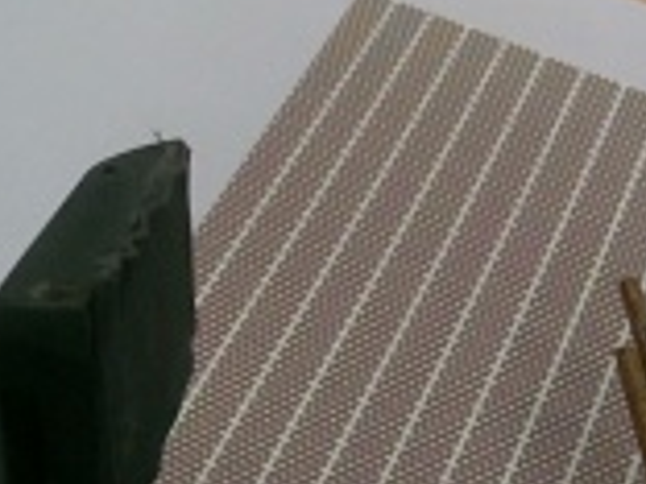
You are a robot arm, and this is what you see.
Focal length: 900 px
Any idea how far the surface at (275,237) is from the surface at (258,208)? Around 1.0 centimeters.
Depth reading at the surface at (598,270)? Somewhere near 23.8 centimeters.
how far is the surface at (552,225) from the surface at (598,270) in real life Straight line: 1.7 centimeters.
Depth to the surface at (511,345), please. 23.1 centimeters or so.
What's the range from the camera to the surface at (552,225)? I'd estimate 24.5 centimeters.
